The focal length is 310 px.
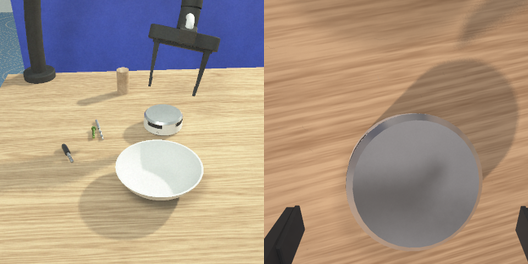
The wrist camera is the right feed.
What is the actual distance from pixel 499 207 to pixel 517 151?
4.5 centimetres

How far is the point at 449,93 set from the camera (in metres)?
0.218

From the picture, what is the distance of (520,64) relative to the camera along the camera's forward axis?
22.3 cm

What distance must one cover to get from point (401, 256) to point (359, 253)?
0.030 meters

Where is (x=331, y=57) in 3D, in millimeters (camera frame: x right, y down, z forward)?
(-43, -50, 206)

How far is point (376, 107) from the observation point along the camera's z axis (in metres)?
0.212

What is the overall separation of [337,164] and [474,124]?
102 millimetres

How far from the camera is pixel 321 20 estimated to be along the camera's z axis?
204 millimetres

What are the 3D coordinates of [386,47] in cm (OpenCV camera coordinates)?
(-0.7, -5.8, 21.1)

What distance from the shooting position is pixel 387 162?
0.589 feet

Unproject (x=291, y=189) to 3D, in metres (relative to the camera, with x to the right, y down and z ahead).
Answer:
(-0.070, 0.039, 0.208)

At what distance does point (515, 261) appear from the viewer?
0.232 meters

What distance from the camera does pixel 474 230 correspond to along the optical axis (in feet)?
0.742

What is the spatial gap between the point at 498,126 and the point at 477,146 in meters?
0.022

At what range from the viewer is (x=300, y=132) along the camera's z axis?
8.14 inches

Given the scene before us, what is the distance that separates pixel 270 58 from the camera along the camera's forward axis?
0.202 meters
